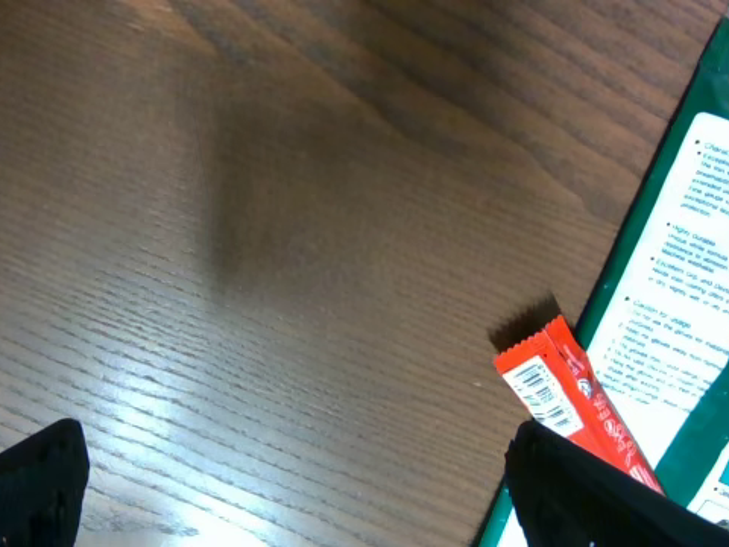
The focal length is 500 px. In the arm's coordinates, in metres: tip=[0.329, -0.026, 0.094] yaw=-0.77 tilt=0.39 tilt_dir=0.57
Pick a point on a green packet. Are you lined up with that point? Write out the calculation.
Green packet: at (676, 328)
Where the gripper would land: (268, 339)
Error right in the image ≈ 0.161 m
Error up in the image ≈ 0.007 m
Image right, in the arm's axes = (cos(yaw), sin(yaw)) = (cos(-0.77), sin(-0.77)) = (0.718, -0.696)
Image up, in the arm's axes = (-sin(yaw), cos(yaw)) = (0.696, 0.718)
Move = error right × image right + error up × image up = 0.161 × (0.718, -0.696) + 0.007 × (0.696, 0.718) = (0.120, -0.107) m
New position = tip + move = (0.329, -0.026) + (0.120, -0.107) = (0.449, -0.133) m
Distance to move = √(0.120² + (-0.107)²) = 0.161 m
Lined up (within 0.02 m)? 0.161 ≥ 0.02, so no
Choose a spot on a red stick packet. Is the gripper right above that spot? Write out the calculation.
Red stick packet: at (544, 369)
Where the gripper would land: (268, 339)
Error right in the image ≈ 0.106 m
Error up in the image ≈ -0.009 m
Image right, in the arm's axes = (cos(yaw), sin(yaw)) = (cos(-0.77), sin(-0.77)) = (0.718, -0.696)
Image up, in the arm's axes = (-sin(yaw), cos(yaw)) = (0.696, 0.718)
Move = error right × image right + error up × image up = 0.106 × (0.718, -0.696) + (-0.009) × (0.696, 0.718) = (0.070, -0.080) m
New position = tip + move = (0.329, -0.026) + (0.070, -0.080) = (0.399, -0.106) m
Distance to move = √(0.070² + (-0.080)²) = 0.106 m
Lined up (within 0.02 m)? 0.106 ≥ 0.02, so no
